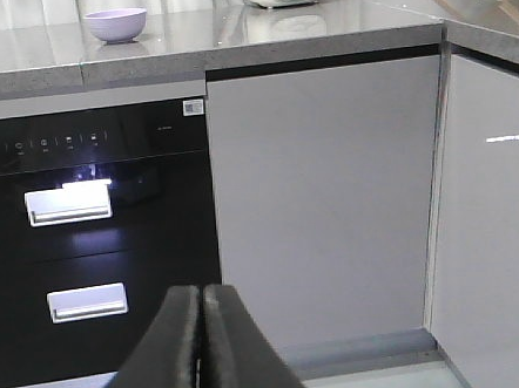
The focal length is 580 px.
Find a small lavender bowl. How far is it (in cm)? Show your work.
Position in the image: (115, 26)
Opposite edges: (88, 25), (143, 25)
Apparent size = 143 - 88 = 55 px
Real size: about 11.3 cm
Distance from the camera = focal length * real size / apparent size = 580 * 11.3 / 55 = 119.2 cm
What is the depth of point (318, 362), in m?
1.422
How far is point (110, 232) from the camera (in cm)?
121.8
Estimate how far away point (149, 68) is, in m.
1.075
